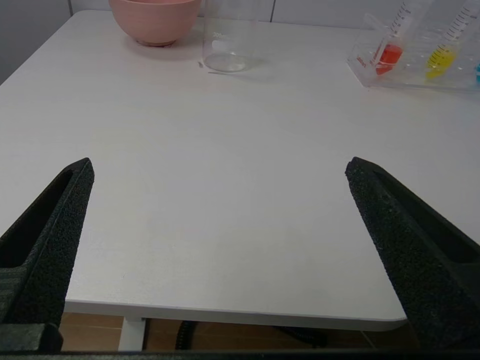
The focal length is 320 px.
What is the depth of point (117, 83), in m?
0.424
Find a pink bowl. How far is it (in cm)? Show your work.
Location: (156, 21)
Endpoints: (117, 23), (193, 23)
Size in pixels = 193 − 117 = 76 px
Real size ≈ 11.5 cm
Depth = focal length × real size ÷ size in pixels = 320 × 11.5 ÷ 76 = 48.4 cm
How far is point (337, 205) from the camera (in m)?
0.290
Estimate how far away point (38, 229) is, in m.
0.086
